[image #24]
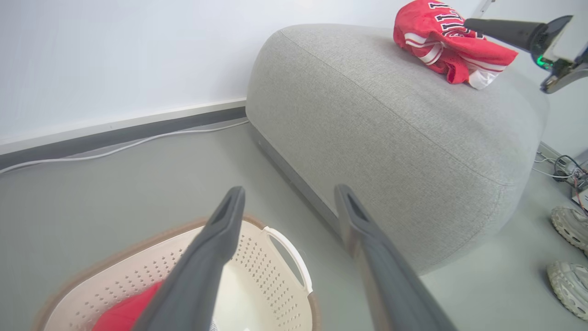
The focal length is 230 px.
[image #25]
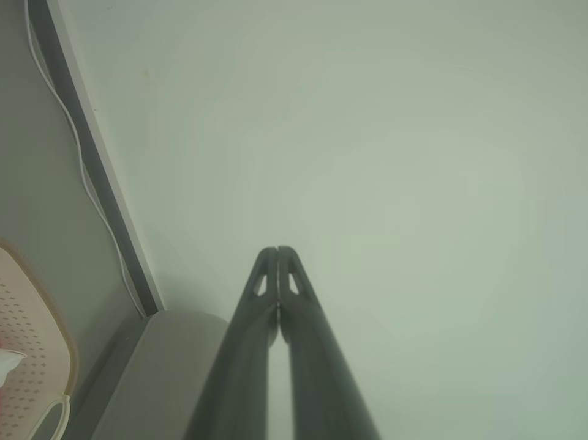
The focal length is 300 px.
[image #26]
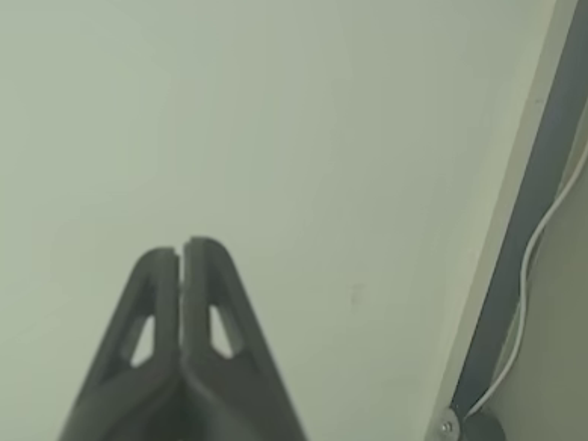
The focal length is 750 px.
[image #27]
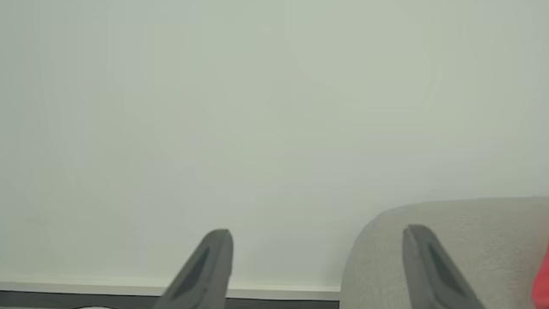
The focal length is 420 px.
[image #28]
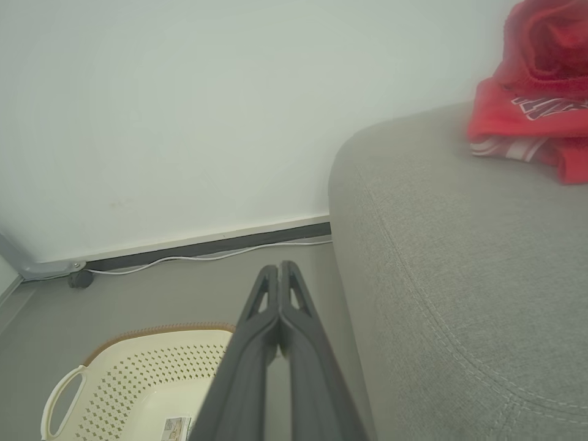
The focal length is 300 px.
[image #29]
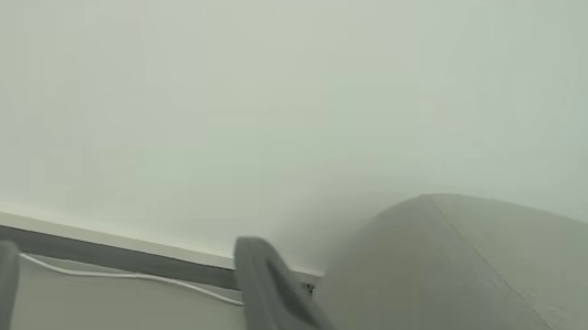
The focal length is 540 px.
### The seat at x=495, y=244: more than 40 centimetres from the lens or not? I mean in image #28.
No

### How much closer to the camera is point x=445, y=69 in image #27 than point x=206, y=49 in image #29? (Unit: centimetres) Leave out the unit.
10.1

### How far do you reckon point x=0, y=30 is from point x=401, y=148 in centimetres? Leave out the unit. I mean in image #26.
43.8

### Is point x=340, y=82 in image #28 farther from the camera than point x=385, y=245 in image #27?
Yes

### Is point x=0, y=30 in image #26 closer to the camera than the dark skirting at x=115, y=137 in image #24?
No

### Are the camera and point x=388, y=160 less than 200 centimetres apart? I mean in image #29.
Yes

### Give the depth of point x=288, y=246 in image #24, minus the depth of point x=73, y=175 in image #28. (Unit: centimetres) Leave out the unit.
-43.1

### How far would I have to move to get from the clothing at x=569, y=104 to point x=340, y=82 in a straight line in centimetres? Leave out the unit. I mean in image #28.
44.2

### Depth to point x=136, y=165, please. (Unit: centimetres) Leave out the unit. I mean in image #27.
73.3

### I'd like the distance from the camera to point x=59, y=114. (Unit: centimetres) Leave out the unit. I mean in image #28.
65.3

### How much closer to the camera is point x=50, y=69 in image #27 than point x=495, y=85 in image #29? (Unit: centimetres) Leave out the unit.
19.1

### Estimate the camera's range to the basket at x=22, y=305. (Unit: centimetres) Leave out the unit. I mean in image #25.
39.2

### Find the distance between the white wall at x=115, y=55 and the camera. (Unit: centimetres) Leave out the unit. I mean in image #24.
44.1

